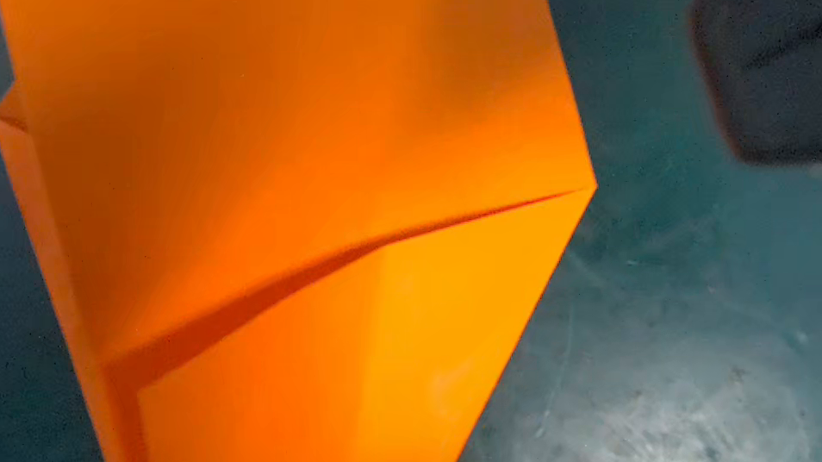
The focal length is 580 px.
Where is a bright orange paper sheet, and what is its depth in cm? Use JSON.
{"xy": [289, 118], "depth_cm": 11.0}
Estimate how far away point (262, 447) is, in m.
0.101
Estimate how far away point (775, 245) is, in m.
0.114
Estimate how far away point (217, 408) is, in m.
0.102
